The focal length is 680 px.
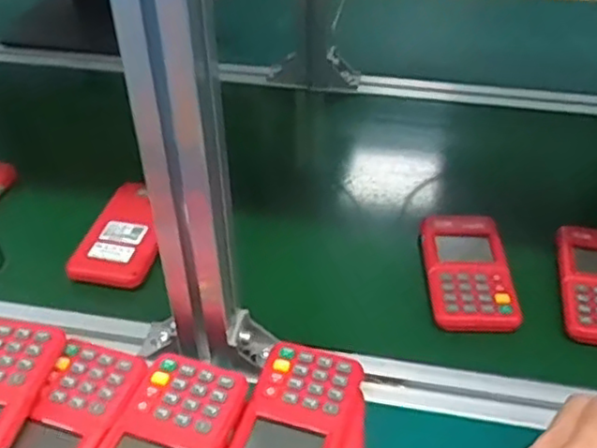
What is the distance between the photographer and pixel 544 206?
0.95 meters

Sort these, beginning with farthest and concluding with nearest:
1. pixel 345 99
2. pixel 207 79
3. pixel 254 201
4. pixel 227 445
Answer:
pixel 254 201 > pixel 345 99 > pixel 227 445 > pixel 207 79

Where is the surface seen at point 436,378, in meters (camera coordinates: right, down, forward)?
(0.107, 0.120, 0.529)

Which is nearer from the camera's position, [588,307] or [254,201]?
[588,307]

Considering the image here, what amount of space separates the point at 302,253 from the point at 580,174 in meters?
0.42

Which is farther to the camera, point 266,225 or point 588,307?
point 266,225

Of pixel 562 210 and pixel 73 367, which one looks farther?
pixel 562 210

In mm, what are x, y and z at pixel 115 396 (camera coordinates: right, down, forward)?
(-120, 113, 446)

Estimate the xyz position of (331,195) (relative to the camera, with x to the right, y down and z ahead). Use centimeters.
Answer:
(4.8, -4.2, 100.2)

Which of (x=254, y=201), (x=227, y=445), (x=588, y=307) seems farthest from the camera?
(x=254, y=201)

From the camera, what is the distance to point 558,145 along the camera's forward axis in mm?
895

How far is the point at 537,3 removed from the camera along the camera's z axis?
1097 millimetres

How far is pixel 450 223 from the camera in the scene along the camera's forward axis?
0.62 metres

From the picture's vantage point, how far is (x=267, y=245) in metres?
1.07

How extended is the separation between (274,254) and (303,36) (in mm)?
392

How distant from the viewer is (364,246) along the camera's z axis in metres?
1.04

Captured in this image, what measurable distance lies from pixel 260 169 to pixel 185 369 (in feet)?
1.86

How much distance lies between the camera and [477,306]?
549 millimetres

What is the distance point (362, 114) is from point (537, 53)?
43.5cm

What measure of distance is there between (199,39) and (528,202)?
0.71m

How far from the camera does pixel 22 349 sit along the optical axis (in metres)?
0.45

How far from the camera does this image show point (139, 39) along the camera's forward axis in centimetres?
33.9

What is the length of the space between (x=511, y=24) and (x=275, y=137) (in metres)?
0.52
